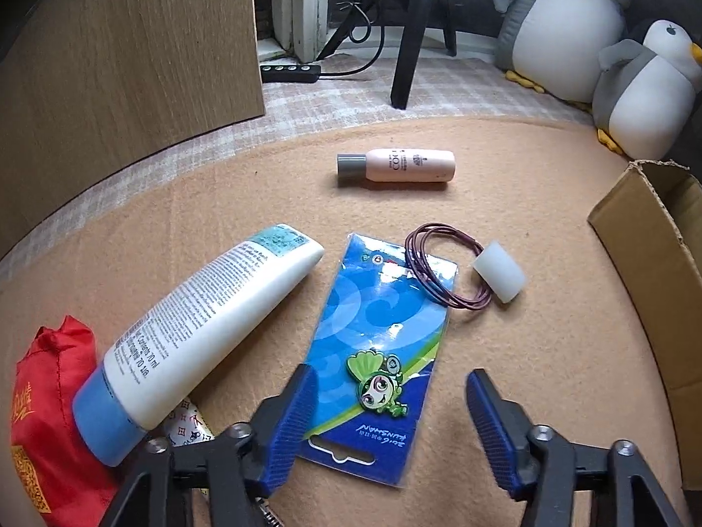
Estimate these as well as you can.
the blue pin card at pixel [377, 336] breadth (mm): 54
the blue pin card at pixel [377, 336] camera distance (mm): 135
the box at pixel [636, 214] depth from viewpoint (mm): 150
